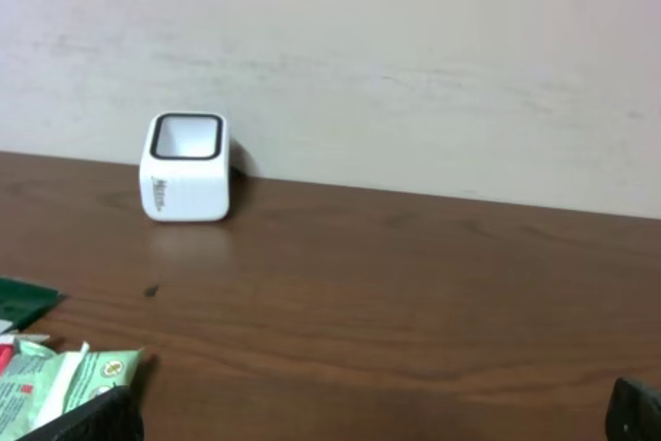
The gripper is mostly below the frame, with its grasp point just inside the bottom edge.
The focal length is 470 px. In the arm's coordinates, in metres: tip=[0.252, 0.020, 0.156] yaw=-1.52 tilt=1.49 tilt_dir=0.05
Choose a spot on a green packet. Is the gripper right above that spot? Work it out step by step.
Green packet: at (50, 380)
Going straight down, the gripper lands: below the picture
Offset right in the picture ≈ -0.178 m
Offset up in the picture ≈ 0.132 m
Picture right, in the arm's axes = (cos(yaw), sin(yaw)) = (cos(-1.52), sin(-1.52)) = (0.051, -0.999)
Picture up, in the arm's axes = (-sin(yaw), cos(yaw)) = (0.999, 0.051)
Move = offset right × picture right + offset up × picture up = -0.178 × (0.051, -0.999) + 0.132 × (0.999, 0.051) = (0.123, 0.185) m
New position = tip + move = (0.252, 0.020) + (0.123, 0.185) = (0.375, 0.205) m
Distance to move = √(0.123² + 0.185²) = 0.222 m
Lined up (within 0.02 m)? 0.222 ≥ 0.02, so no
